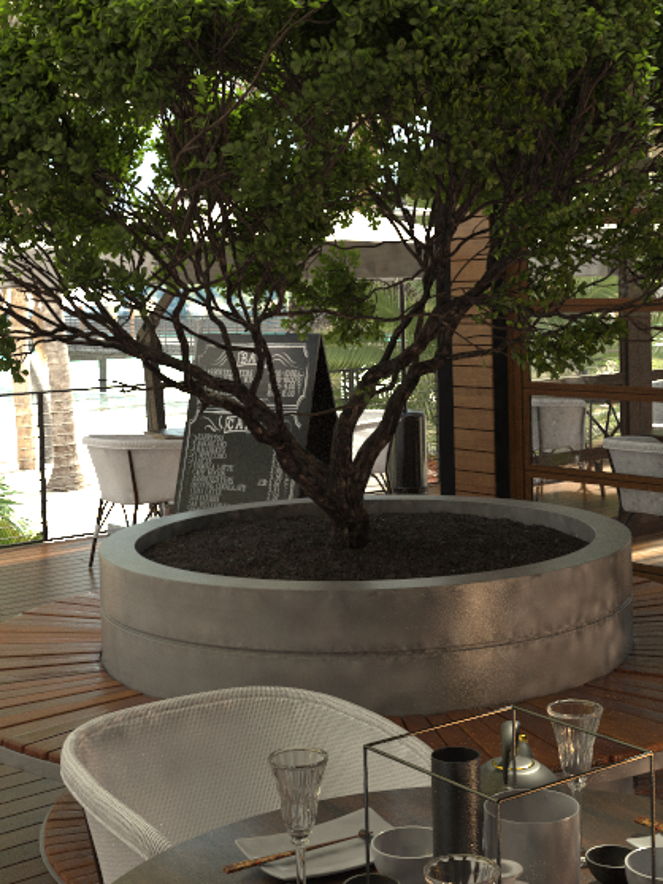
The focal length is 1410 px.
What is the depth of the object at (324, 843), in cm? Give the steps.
Endpoints: (226, 868), (391, 828)
Actual span ~ 25.5 cm
Span in the image = sqrt((391 - 226)**2 + (868 - 828)**2) = 170 px
Distance = focal length * actual span / span in the image = 1410 * 25.5 / 170 = 211.5 cm
